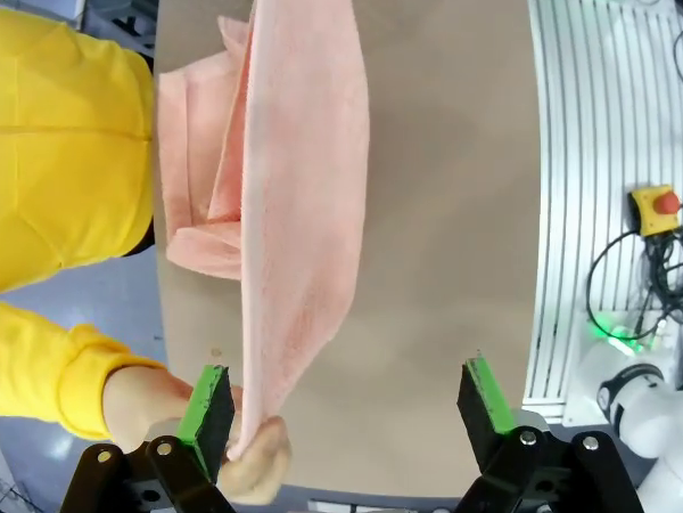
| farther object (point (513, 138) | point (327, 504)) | point (327, 504) |
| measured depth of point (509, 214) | 0.537 m |
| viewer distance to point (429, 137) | 0.540 m |
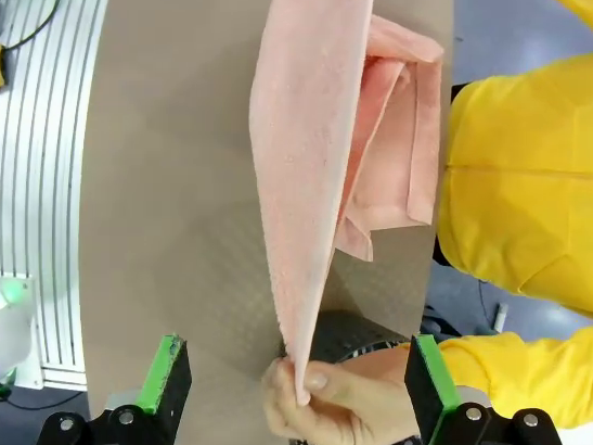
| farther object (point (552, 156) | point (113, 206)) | point (113, 206) |
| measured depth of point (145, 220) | 0.548 m |
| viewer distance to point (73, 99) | 0.613 m |
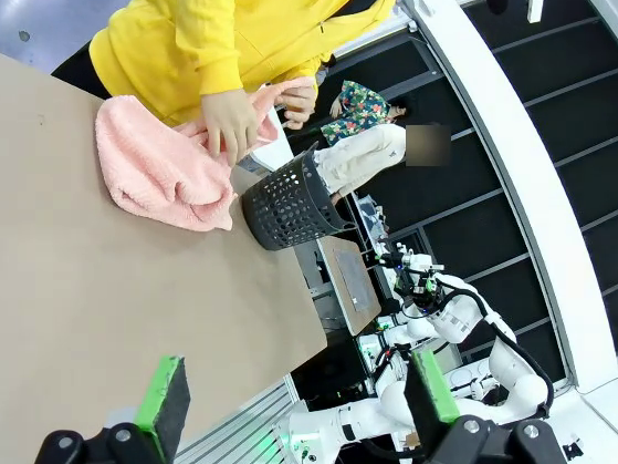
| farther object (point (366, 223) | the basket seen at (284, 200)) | point (366, 223) |
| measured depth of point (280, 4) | 0.723 m |
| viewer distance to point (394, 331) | 2.149 m |
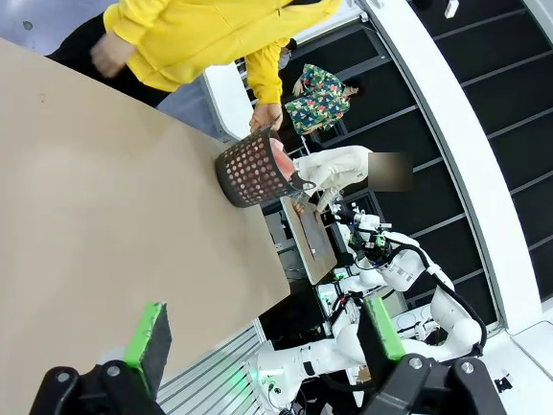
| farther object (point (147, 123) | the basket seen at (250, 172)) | the basket seen at (250, 172) |
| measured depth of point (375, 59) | 4.927 m |
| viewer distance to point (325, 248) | 2.757 m |
